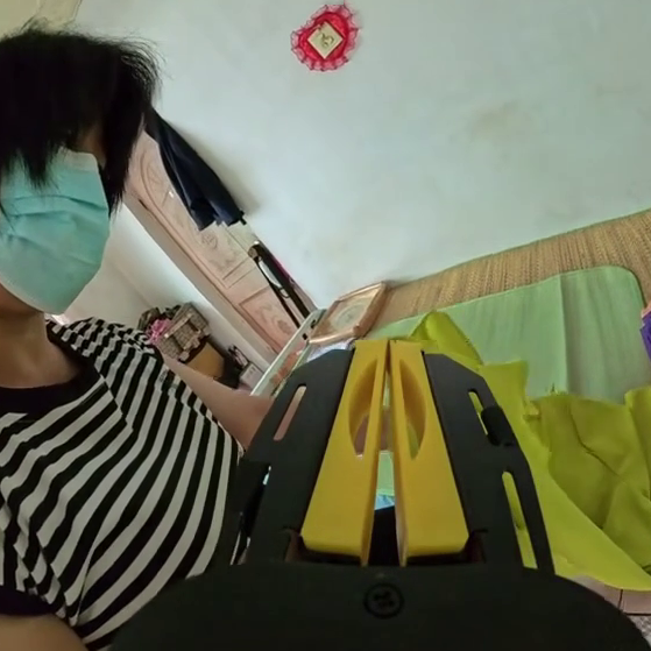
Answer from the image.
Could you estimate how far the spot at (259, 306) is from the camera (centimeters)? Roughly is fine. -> 302 centimeters
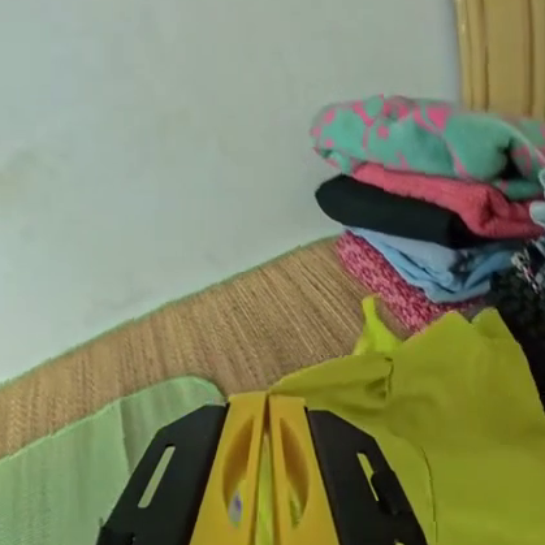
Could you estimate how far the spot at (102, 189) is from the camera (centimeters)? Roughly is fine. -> 89 centimeters
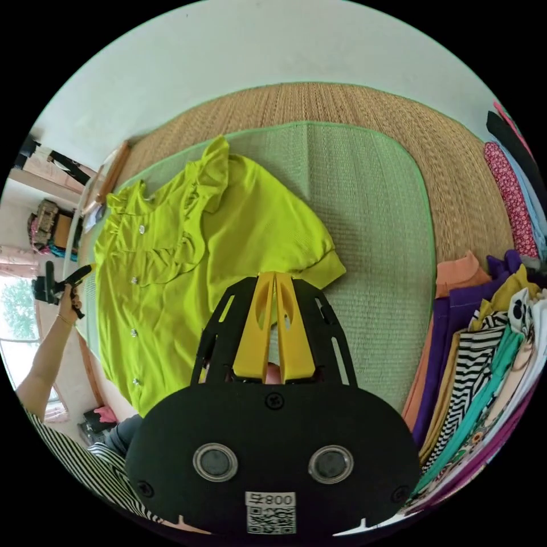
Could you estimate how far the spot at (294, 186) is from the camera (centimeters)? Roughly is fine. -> 29 centimeters
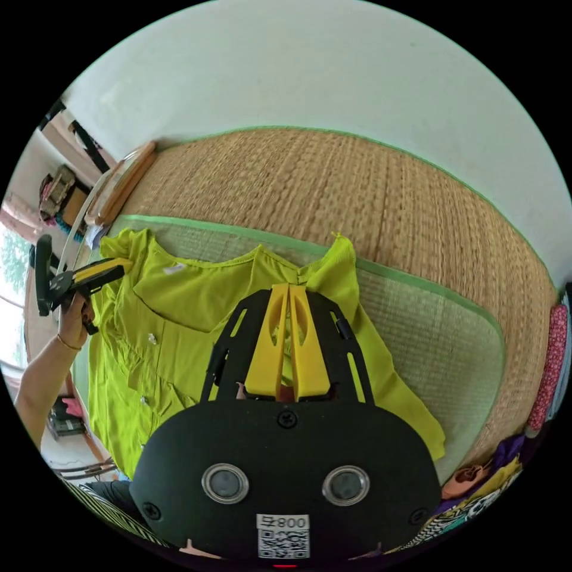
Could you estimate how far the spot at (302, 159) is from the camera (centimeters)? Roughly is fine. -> 31 centimeters
